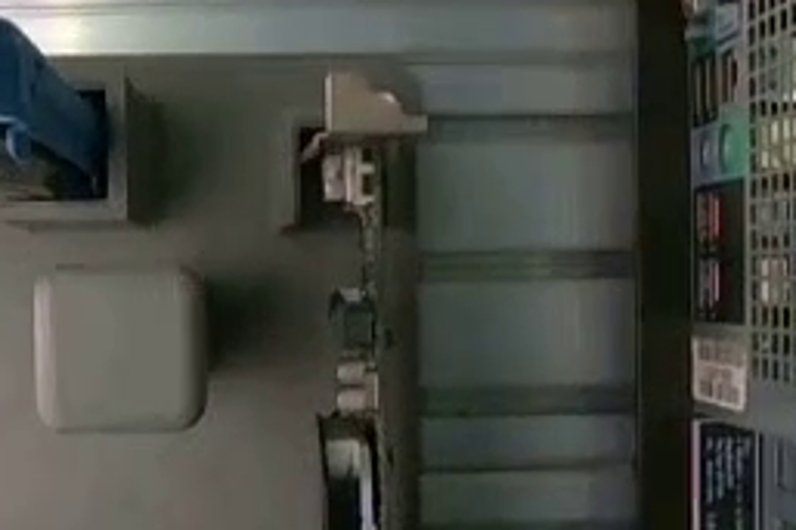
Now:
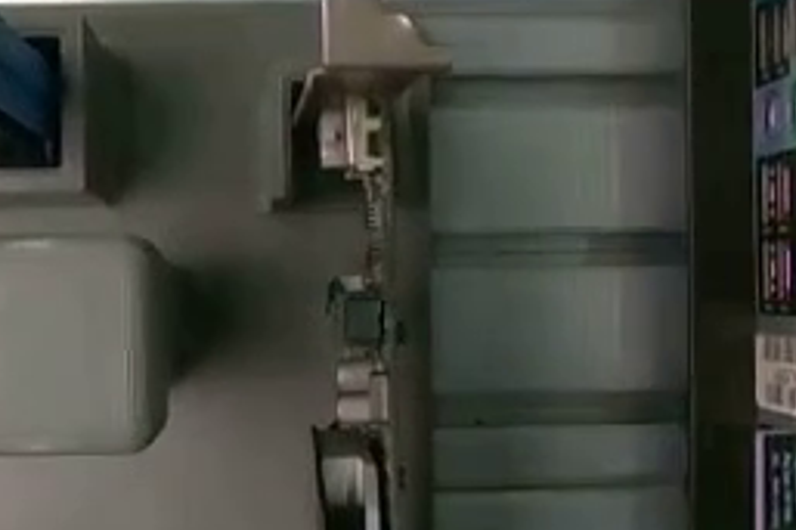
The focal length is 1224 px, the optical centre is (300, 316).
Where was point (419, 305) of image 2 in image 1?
[407, 313]
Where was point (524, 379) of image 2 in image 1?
[498, 375]
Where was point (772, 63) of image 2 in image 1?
[705, 108]
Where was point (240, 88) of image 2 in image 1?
[254, 127]
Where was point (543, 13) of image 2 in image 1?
[513, 63]
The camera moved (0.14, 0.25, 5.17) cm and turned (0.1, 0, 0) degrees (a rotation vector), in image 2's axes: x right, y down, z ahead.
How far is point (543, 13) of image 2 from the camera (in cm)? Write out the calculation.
Same point in image 1: (513, 63)
Lens distortion: small
With the camera's turn undone = (513, 63) rotated by (-0.1, 0, 0) degrees = (513, 65)
Parallax in y = 65 - 13 = 52 px
Pixels from centre = 65 - 316 = -251 px
Depth = (focal length * move down - pixels from centre * move ahead) / parallax = (1224 * 0.25 - (-251) * 5.17) / 52 = (306 - (-1297.67)) / 52 = 1603.67 / 52 = 30.8 cm
